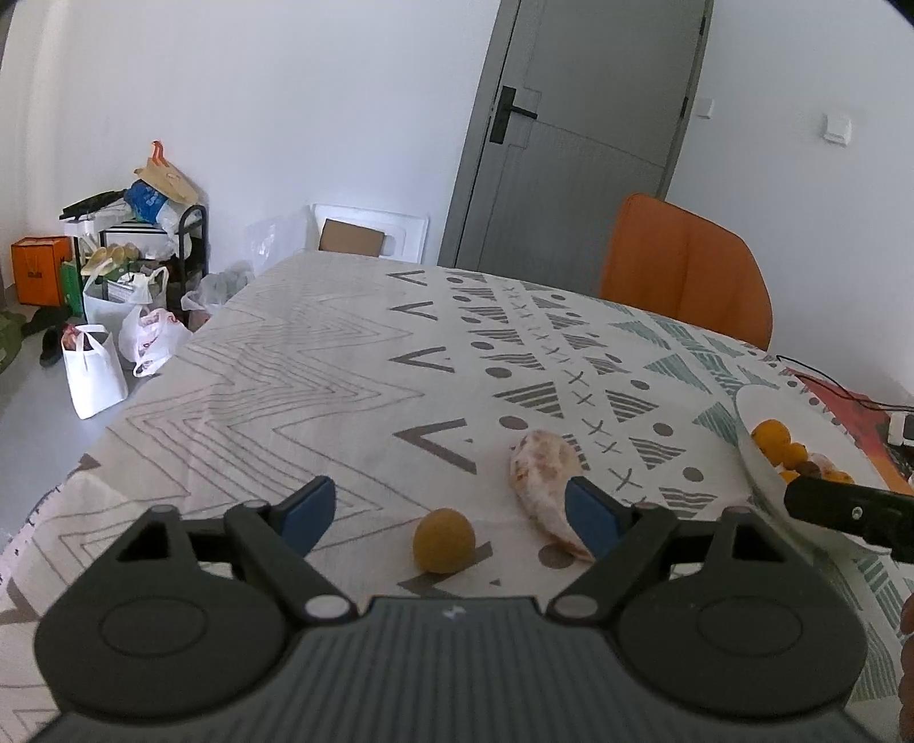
Report the vector from the camera to the small yellow ball as three numbers in millimetres, with axes x right, y down, z forward.
Answer: -4, 62, 160
Taking the camera as the origin, where is the pale peeled wedge? Express it as x, y, z in millimetres along x right, y down, z forward.
Answer: 44, 49, 198
